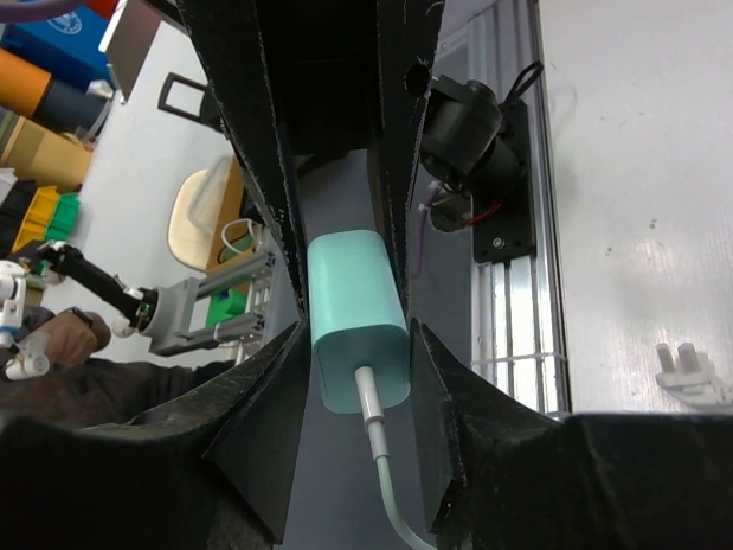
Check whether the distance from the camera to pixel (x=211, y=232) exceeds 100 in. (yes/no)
no
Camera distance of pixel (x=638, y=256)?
It's 15.7 in away.
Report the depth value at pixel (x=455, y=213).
Depth: 22.2 in.
